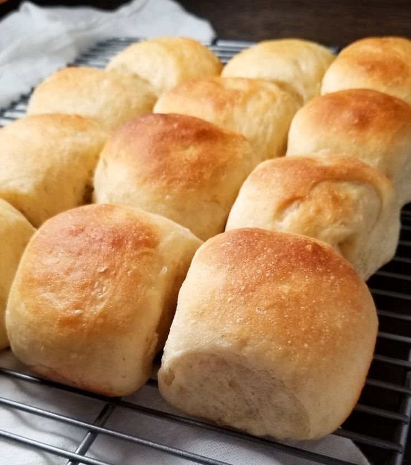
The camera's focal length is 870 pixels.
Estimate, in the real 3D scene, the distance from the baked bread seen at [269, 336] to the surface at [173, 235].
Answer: 5.8 centimetres
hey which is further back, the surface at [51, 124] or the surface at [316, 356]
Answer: The surface at [51, 124]
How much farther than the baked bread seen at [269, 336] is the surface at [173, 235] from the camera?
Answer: 4.0 centimetres
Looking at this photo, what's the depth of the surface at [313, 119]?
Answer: 35.5 centimetres
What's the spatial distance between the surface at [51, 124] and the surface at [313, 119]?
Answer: 10.7 centimetres
